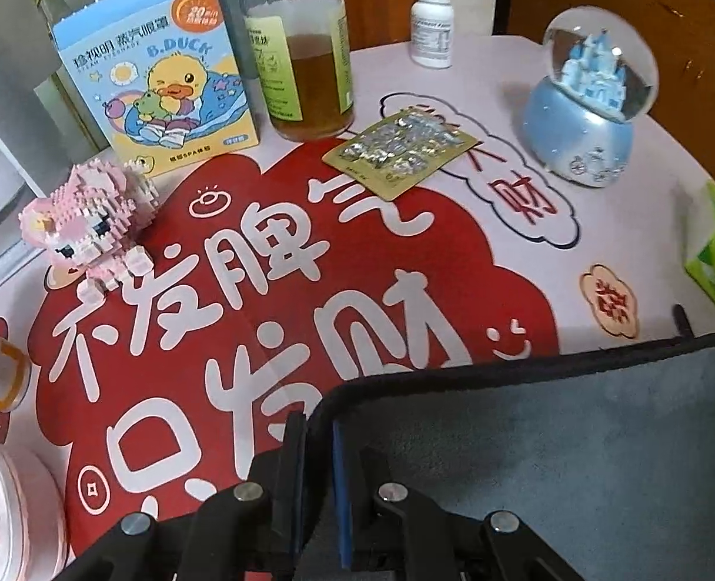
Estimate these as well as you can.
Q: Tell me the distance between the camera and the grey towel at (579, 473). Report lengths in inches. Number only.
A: 5.6
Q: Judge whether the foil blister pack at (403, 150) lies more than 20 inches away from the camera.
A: no
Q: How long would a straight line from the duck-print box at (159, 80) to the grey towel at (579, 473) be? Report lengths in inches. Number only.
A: 14.3
